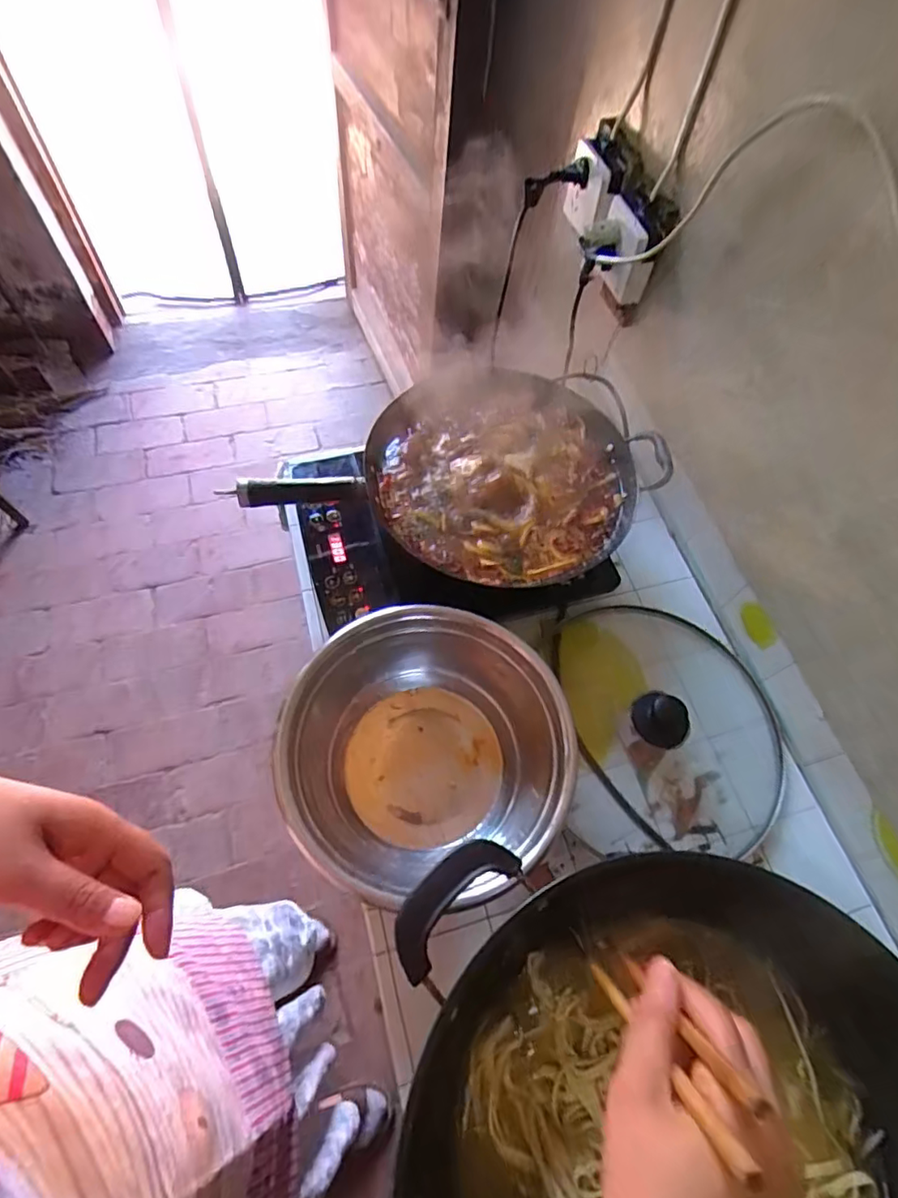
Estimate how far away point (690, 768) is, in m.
0.616
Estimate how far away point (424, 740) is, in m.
0.518
